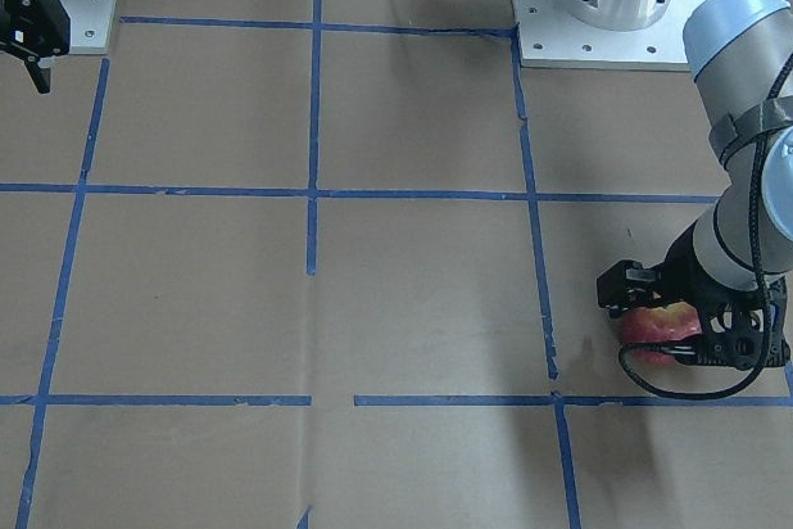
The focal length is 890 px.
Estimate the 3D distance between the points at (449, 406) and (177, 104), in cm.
47.1
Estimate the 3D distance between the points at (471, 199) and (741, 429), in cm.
35.8
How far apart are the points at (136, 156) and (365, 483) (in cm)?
44.3
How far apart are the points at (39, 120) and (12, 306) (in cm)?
23.1
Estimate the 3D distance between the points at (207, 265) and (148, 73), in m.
0.268
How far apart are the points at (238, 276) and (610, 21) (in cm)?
55.4
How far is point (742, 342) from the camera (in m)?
0.689
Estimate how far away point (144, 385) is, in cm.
85.5
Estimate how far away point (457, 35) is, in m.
1.093
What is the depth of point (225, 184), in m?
0.972
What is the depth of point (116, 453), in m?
0.823
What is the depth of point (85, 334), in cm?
87.6
